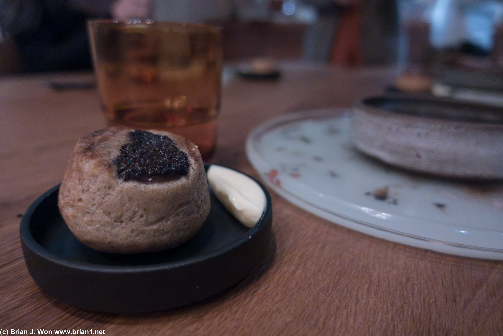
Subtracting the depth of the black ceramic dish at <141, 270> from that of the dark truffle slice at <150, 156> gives three centimetres.
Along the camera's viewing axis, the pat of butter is twenty centimetres out.
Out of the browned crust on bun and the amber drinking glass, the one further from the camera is the amber drinking glass.
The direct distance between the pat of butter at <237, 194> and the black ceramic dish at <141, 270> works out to seven centimetres.
